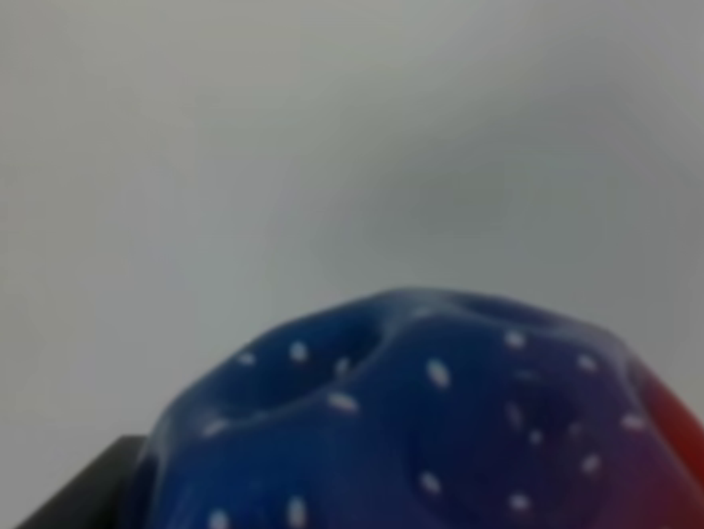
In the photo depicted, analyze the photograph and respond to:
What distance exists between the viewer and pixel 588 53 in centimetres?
30.3

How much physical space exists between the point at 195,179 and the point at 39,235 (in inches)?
2.09

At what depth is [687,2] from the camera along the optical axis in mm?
301

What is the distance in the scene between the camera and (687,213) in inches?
11.60

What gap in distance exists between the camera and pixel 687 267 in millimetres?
293

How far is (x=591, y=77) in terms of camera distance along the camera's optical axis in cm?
30.2

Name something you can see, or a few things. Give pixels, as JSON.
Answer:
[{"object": "bumpy ball", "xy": [450, 507]}]

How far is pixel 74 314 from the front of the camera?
12.30 inches

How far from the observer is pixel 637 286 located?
29.4 cm

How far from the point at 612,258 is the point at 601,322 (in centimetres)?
2.1

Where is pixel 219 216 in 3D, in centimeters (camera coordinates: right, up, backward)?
(-4.3, 1.6, -31.6)

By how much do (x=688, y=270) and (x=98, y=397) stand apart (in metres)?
0.188

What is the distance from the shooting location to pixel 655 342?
0.289 m

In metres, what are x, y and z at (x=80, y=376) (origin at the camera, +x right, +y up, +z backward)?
(-0.085, -0.035, -0.308)

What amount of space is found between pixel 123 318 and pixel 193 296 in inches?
0.91
